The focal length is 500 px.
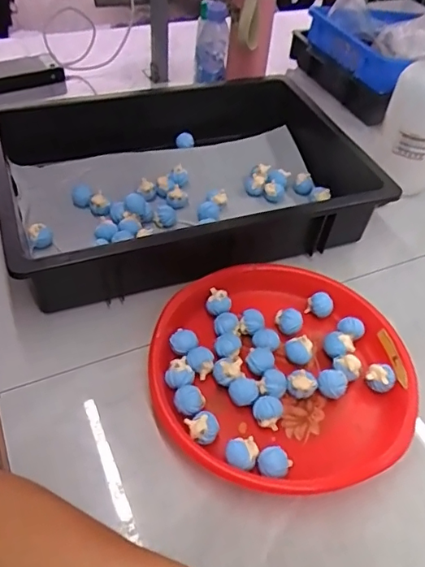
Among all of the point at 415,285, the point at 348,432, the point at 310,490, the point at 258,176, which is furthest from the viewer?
the point at 258,176

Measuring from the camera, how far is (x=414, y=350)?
54.6 centimetres

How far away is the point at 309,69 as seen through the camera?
953 mm

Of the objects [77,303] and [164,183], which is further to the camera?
[164,183]

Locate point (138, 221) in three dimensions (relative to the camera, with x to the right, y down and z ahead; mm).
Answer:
(-92, -78, 618)

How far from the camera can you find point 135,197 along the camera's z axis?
0.604 metres

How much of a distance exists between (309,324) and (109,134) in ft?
1.269

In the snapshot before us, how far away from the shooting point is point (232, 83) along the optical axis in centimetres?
76.7

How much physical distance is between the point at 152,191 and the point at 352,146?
0.280 metres

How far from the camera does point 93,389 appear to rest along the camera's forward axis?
48.8 centimetres

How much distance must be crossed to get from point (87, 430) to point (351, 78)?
722 millimetres

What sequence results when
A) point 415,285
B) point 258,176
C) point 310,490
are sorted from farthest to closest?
point 258,176, point 415,285, point 310,490

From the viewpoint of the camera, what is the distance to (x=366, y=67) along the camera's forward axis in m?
0.826

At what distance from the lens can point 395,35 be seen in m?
0.882

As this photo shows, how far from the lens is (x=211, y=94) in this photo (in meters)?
0.753

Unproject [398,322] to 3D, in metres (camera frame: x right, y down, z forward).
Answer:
(0.209, 0.044, 0.566)

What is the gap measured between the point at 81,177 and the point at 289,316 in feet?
1.125

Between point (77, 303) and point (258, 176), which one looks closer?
point (77, 303)

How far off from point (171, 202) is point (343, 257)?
0.234 metres

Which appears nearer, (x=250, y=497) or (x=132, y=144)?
(x=250, y=497)

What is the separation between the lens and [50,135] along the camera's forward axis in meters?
0.664

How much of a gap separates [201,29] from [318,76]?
10.05 inches

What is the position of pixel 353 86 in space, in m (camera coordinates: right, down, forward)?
(0.243, -0.340, 0.856)
